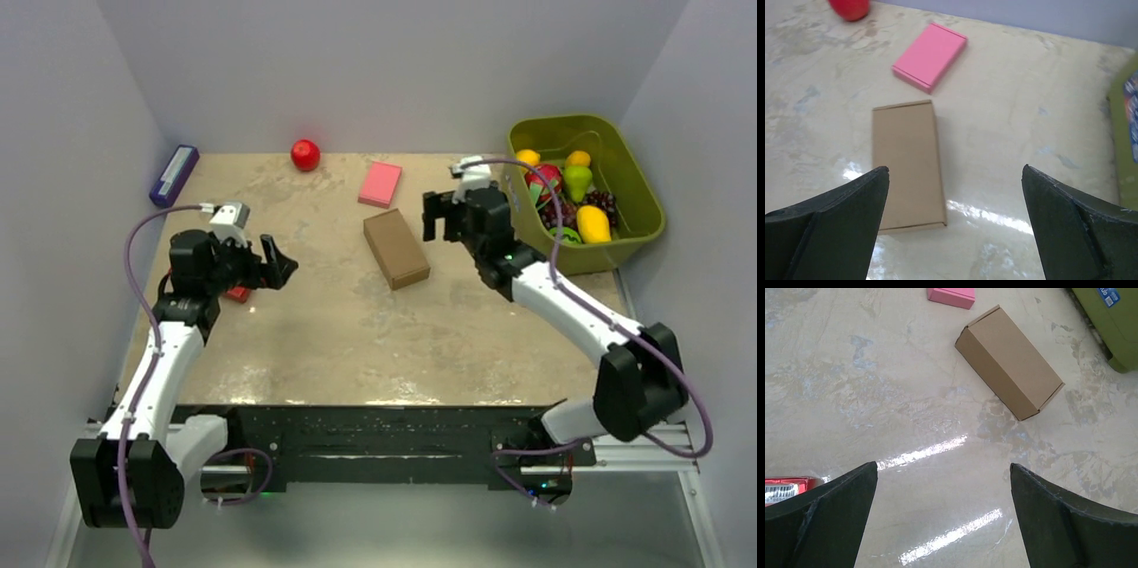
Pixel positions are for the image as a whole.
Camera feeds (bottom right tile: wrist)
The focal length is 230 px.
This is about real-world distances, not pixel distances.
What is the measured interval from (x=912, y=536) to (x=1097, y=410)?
455mm

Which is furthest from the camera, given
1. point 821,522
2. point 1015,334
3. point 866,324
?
point 1015,334

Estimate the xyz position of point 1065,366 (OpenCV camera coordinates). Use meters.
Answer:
(0.241, -0.138, 0.493)

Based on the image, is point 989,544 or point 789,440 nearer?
point 789,440

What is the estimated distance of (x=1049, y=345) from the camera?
1.616ft

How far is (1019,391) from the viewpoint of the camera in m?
0.363

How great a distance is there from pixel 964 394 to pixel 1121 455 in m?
0.372

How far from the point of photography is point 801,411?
288mm

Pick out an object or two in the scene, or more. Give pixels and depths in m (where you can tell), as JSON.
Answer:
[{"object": "paper box", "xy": [1010, 361], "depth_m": 0.367}, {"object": "small red packet", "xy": [786, 488], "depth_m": 0.228}, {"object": "pink flat block", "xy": [951, 294]}, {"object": "green bin", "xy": [1108, 323], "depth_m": 0.511}]

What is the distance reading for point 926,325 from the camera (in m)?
0.393

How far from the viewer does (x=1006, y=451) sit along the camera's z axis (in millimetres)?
380

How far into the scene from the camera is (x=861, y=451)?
0.986ft

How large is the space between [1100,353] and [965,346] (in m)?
0.384

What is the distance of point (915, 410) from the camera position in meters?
0.343

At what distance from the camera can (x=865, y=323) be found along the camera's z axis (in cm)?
35.3

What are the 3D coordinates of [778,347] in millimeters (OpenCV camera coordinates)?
(-235, -110, 298)

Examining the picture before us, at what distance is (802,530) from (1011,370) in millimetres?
345

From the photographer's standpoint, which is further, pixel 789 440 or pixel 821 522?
pixel 789 440
